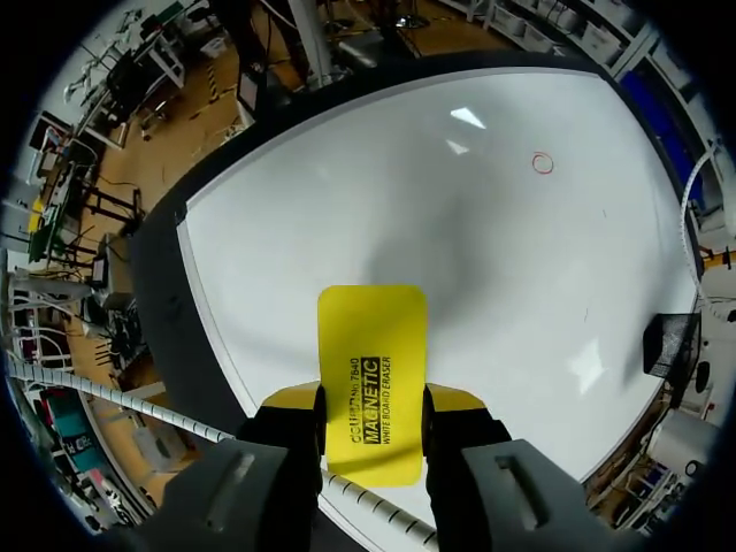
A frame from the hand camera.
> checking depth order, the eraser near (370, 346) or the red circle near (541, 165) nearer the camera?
eraser
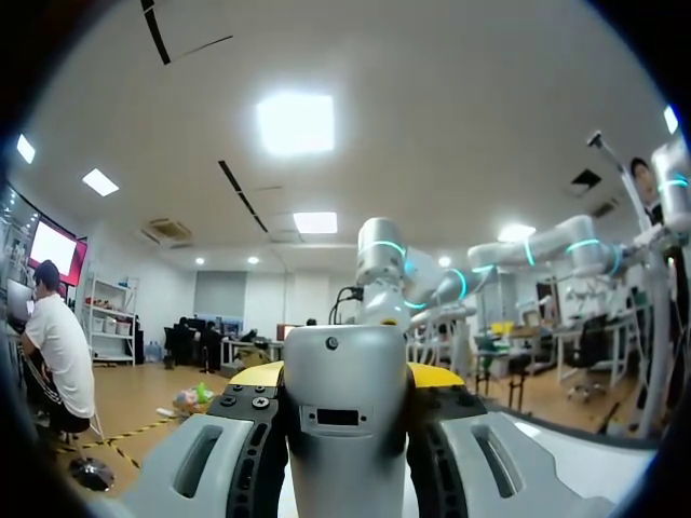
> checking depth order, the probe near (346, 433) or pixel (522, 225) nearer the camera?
probe near (346, 433)
